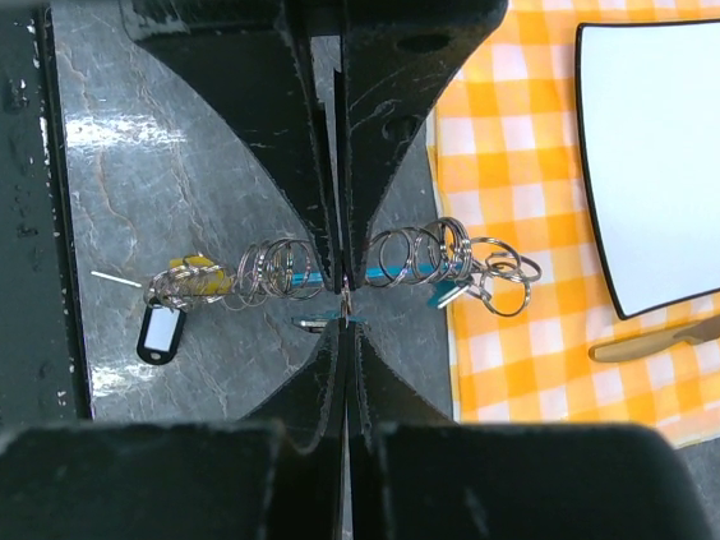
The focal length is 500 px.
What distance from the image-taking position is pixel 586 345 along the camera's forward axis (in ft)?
1.245

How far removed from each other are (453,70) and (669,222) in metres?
0.376

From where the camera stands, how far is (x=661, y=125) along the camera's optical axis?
38.0 centimetres

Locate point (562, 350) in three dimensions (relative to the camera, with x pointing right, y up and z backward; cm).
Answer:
(15.0, -6.0, -37.2)

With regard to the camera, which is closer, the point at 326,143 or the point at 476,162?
the point at 326,143

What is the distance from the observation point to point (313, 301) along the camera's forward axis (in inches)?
12.58

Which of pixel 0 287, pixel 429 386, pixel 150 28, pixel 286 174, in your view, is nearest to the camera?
pixel 150 28

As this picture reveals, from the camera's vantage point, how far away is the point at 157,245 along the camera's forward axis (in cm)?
29.3

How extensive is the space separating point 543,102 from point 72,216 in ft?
1.056

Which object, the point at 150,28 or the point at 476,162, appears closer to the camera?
the point at 150,28

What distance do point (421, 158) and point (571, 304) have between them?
0.515ft

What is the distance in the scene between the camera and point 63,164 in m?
0.277

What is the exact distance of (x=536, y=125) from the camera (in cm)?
36.1

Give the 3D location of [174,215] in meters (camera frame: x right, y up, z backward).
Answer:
(-0.111, 0.033, -0.295)

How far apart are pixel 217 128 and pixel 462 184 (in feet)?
0.543

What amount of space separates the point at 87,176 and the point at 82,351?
0.100 meters

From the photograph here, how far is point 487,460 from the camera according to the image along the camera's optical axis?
33 millimetres

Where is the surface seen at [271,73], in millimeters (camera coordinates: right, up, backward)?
(-14, 31, -77)

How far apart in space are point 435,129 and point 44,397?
289 mm

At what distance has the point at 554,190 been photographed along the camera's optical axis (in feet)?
1.201

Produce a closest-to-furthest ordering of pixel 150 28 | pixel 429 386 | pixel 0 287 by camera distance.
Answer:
pixel 150 28
pixel 0 287
pixel 429 386

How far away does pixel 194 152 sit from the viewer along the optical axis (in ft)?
0.977

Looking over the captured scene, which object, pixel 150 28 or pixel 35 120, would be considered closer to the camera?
pixel 150 28
